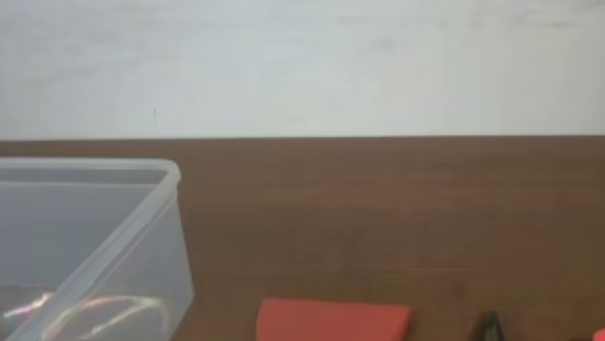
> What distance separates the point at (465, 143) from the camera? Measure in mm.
roughly 588 millimeters
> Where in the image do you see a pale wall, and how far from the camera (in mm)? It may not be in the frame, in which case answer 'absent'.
(380, 4), 572 millimeters
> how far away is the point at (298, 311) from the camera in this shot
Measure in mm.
roughly 371 millimeters
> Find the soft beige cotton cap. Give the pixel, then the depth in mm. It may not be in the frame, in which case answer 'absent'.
absent
